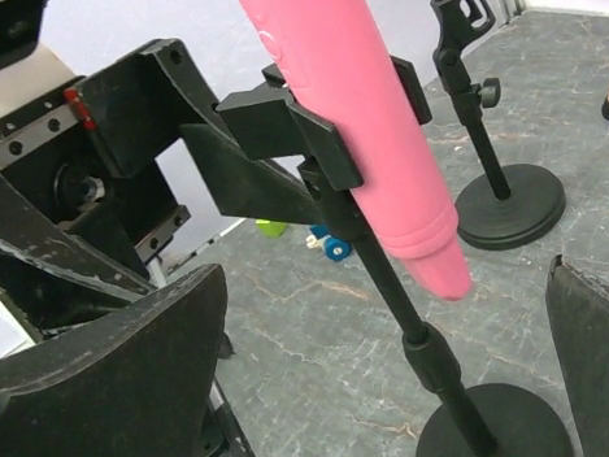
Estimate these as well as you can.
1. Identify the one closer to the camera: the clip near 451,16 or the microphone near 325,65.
the microphone
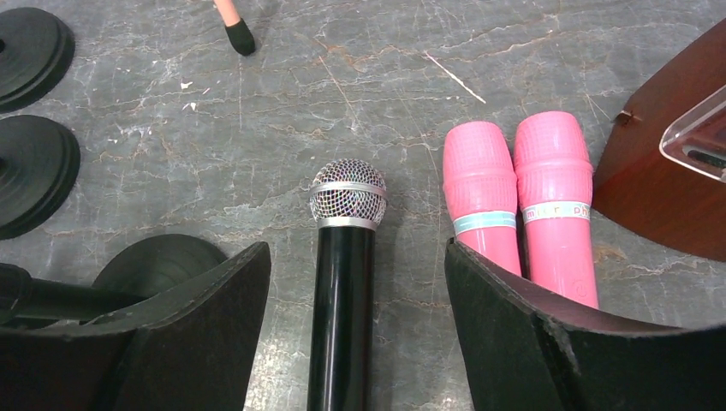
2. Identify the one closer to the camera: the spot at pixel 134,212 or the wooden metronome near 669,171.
the wooden metronome near 669,171
